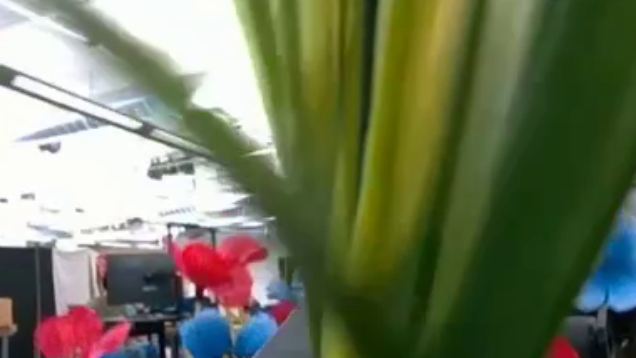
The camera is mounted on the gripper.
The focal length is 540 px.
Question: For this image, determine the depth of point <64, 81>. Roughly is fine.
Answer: It's roughly 3.2 metres from the lens.

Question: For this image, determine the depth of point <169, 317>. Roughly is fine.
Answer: It's roughly 4.2 metres from the lens.

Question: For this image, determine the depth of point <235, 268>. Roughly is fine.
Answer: It's roughly 0.2 metres from the lens.

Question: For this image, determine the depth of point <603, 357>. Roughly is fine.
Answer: It's roughly 0.4 metres from the lens.

